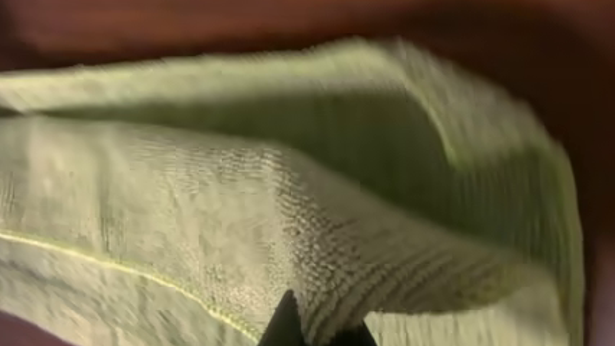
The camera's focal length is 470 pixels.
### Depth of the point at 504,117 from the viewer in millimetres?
112

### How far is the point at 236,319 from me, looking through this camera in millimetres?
169

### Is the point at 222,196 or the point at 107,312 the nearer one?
point at 222,196

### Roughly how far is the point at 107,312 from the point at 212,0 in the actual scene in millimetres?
147

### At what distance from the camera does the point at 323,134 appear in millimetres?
143

